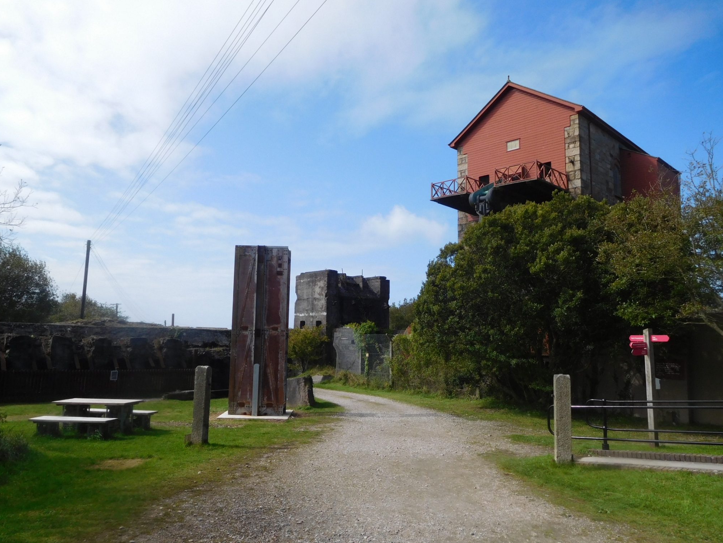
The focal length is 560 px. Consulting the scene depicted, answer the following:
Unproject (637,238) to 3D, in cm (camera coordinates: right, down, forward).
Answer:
(635, -76, 1295)

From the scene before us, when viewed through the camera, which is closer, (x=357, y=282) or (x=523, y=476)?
(x=523, y=476)

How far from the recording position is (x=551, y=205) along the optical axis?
16.4 meters

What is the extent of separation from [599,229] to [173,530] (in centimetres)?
1406

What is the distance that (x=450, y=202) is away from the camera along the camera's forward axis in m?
27.8

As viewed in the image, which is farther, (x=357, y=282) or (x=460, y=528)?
(x=357, y=282)

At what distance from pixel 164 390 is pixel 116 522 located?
1479cm

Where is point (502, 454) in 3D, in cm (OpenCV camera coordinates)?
(240, 312, 959)

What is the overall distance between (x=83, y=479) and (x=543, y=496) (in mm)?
5570

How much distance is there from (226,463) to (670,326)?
11254 millimetres

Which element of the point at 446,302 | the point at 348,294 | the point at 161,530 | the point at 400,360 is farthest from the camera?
the point at 348,294

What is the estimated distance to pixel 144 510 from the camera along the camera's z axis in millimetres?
5745

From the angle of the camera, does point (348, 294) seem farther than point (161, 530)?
Yes

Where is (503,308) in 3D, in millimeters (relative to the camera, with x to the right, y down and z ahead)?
(4110, 1059, 16290)

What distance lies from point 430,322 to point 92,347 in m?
11.7

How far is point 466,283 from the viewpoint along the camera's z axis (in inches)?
643

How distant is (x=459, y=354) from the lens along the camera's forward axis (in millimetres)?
17194

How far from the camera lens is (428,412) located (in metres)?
16.6

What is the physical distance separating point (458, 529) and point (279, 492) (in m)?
2.23

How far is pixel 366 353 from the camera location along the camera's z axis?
27.5m

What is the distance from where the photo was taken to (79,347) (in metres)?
19.5

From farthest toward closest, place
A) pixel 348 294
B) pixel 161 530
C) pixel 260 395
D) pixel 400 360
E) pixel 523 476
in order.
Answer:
pixel 348 294 → pixel 400 360 → pixel 260 395 → pixel 523 476 → pixel 161 530

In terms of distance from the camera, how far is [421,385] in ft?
76.4
